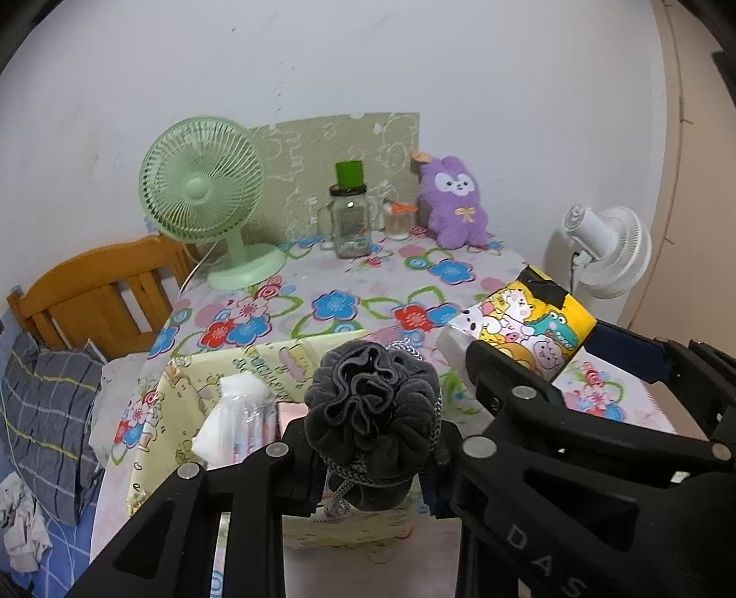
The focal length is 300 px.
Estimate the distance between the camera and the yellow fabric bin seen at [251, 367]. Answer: 24.5 centimetres
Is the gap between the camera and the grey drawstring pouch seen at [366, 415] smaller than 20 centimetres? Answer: yes
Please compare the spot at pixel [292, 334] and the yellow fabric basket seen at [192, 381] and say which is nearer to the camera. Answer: the yellow fabric basket seen at [192, 381]
